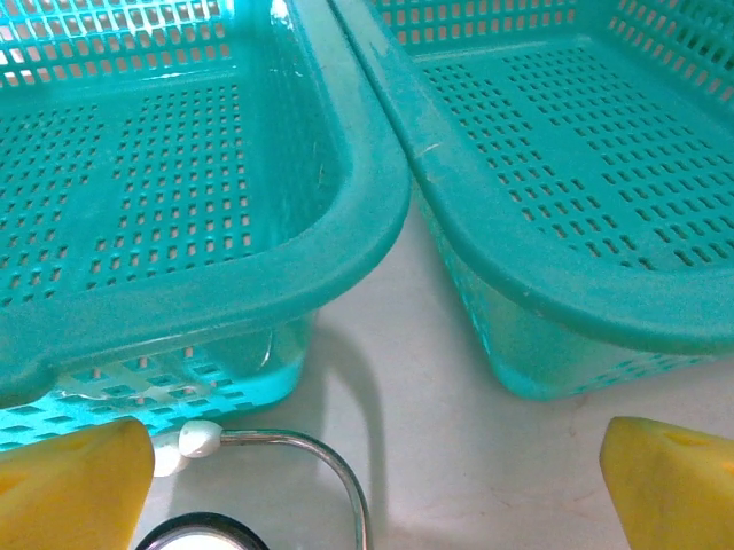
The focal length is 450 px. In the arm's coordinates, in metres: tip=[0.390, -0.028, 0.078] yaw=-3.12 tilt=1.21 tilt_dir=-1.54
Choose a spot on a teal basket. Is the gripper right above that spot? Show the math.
Teal basket: at (564, 126)
Spot straight below the gripper: (380, 526)
Offset right in the image ≈ 0.119 m
Offset up in the image ≈ 0.216 m
Image right, in the arm's axes = (cos(yaw), sin(yaw)) = (cos(-3.12), sin(-3.12)) = (-1.000, -0.022)
Image up, in the arm's axes = (-sin(yaw), cos(yaw)) = (0.022, -1.000)
Move = offset right · image right + offset up · image up = 0.119 · (-1.000, -0.022) + 0.216 · (0.022, -1.000) = (-0.114, -0.219) m
Target = tip + move = (0.390, -0.028) + (-0.114, -0.219) = (0.276, -0.247) m
Length of the move = √((-0.114)² + (-0.219)²) = 0.247 m
Lined up (within 0.02 m)? 0.247 ≥ 0.02, so no
